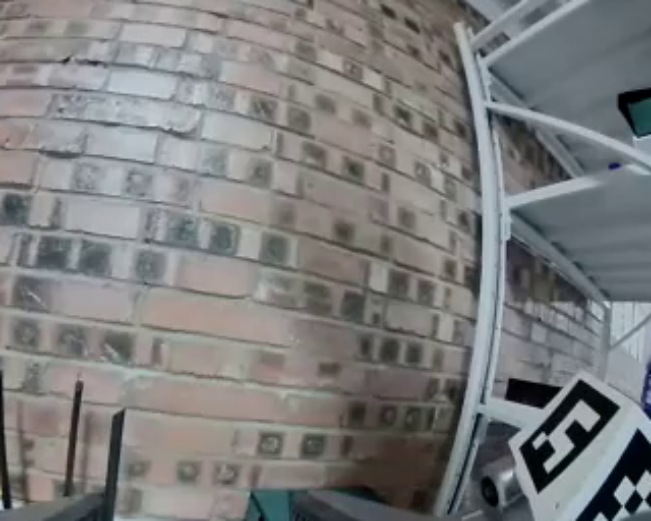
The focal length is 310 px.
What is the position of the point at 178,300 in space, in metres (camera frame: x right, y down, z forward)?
(-0.201, 0.049, 0.393)

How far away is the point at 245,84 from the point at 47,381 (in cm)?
57.6

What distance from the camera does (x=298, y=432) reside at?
17.73 inches

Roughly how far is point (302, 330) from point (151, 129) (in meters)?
0.391

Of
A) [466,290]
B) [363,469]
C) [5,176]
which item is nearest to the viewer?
[5,176]

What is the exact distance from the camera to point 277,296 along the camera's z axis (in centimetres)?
47.2

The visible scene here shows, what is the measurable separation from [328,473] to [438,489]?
0.324 m

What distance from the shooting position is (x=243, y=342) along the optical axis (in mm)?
430

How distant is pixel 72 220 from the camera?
1.107ft

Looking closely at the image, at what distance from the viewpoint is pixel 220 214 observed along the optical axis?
17.73 inches

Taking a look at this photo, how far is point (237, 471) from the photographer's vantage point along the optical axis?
1.267ft

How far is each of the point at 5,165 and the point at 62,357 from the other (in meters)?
0.308

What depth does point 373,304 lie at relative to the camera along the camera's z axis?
56.3 centimetres

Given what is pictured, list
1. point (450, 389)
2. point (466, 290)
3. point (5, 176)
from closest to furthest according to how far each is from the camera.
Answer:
point (5, 176), point (450, 389), point (466, 290)

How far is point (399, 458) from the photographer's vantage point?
0.553 meters

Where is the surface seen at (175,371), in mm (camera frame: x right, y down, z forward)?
(-201, 150, 370)

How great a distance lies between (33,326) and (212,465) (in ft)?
1.117

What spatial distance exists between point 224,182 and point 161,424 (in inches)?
14.89

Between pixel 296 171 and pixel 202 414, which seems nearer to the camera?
pixel 202 414

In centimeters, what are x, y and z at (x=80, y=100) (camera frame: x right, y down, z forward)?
(-34.3, -28.0, 37.6)

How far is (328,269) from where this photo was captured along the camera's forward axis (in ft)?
1.727

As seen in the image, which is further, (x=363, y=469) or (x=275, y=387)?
(x=363, y=469)

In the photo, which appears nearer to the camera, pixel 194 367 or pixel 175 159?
pixel 194 367
